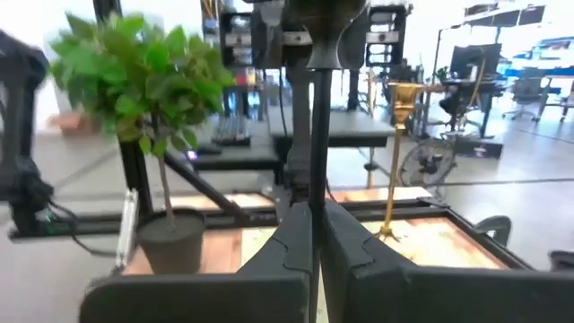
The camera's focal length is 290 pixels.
1. Is pixel (x=247, y=131) or is pixel (x=493, y=179) the farther one from the camera?
pixel (x=493, y=179)
2. Is pixel (x=545, y=41) located more distant from the camera compared to pixel (x=213, y=110)?
yes
3. Please tell me the depth of pixel (x=438, y=116) as seen from the camera. Report lengths in meters.
4.8 m
4. Do you think pixel (x=493, y=16) or pixel (x=314, y=182) is closer to the camera?
pixel (x=314, y=182)
5. From pixel (x=438, y=116), how far is pixel (x=493, y=16) in meters?
1.5 m
